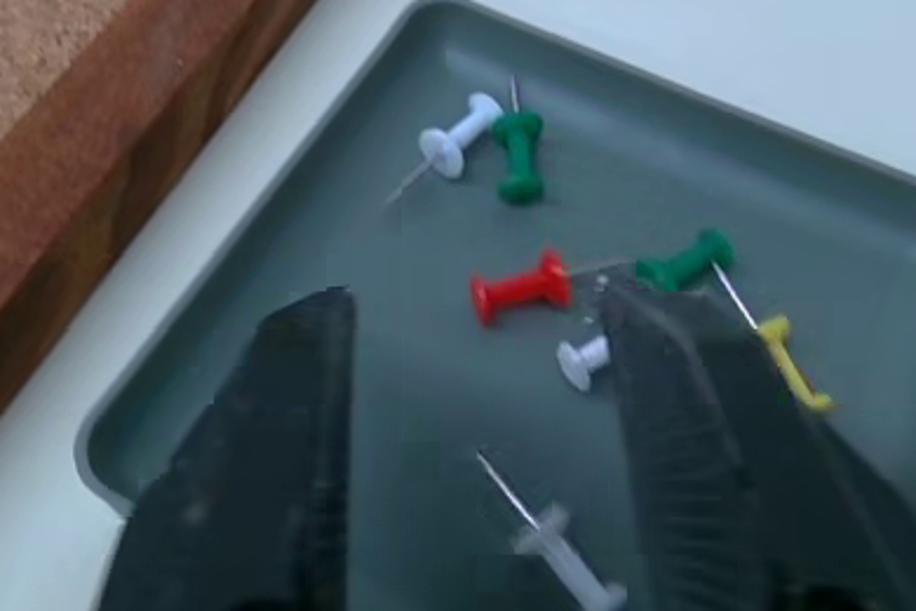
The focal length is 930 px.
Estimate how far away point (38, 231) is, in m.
0.123
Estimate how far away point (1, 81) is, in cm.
14.0
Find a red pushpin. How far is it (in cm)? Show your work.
Pixel: (524, 292)
Edge pixels: (474, 298), (570, 275)
Apparent span = √((570 - 474)² + (298 - 275)²) = 99 px
True span ≈ 1.5 cm
Distance from the camera = focal length · true span / apparent span = 930 · 1.5 / 99 = 14.1 cm
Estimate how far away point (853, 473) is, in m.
0.065
